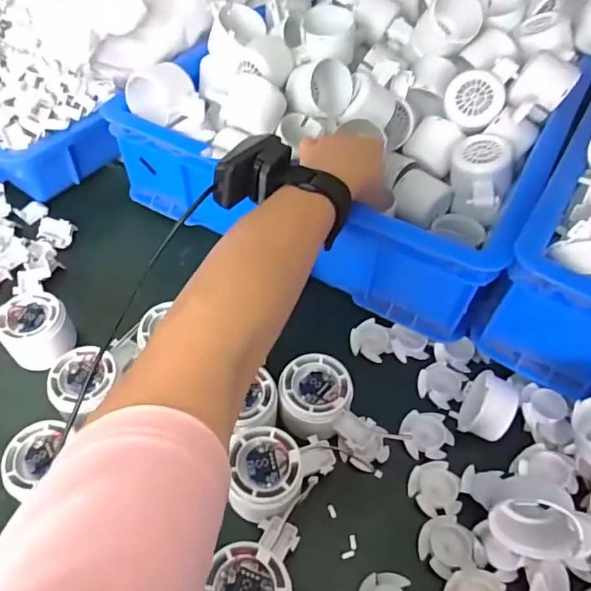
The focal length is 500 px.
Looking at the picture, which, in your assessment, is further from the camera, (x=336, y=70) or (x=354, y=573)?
(x=336, y=70)

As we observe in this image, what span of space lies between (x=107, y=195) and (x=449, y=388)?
0.448 meters

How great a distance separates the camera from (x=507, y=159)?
50.2 cm

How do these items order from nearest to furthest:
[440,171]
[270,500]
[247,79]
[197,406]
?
[197,406]
[270,500]
[247,79]
[440,171]

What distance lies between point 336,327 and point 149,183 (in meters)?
0.269

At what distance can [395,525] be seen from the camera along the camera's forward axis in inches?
15.29

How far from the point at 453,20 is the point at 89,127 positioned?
433mm

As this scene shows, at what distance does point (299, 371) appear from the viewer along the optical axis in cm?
41.2

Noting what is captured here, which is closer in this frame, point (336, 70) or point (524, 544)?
point (524, 544)

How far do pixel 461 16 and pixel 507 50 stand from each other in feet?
0.213

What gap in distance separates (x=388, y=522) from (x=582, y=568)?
130 mm

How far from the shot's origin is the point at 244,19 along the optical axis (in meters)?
0.570

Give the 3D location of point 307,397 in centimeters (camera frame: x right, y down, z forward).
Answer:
(0.9, 8.1, 39.9)

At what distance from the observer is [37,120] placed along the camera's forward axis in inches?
21.38

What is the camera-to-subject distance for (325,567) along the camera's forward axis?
370 mm

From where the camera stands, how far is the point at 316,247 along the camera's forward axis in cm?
32.7

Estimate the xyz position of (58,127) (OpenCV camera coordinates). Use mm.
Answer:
(-268, -189, 550)

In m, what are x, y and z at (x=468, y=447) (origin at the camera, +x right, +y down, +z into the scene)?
(0.141, 0.124, 0.424)

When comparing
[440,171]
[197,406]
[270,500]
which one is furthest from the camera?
[440,171]

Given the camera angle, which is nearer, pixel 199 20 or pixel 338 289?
pixel 338 289

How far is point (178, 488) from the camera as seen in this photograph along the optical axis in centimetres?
17.9

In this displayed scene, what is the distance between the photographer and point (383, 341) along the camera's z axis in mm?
477

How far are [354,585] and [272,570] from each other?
76 millimetres
